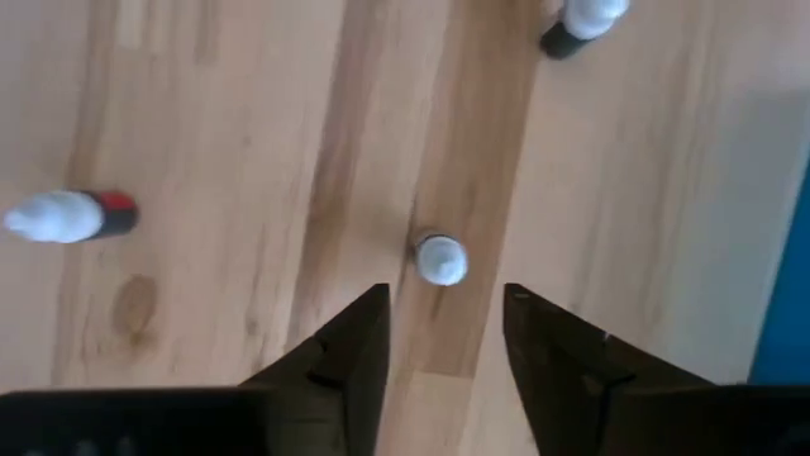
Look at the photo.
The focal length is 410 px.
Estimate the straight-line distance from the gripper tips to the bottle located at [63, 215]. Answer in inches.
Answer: Approximately 5.1 inches.
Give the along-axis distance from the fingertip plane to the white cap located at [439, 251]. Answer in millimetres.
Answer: The white cap located at [439, 251]: 40 millimetres.
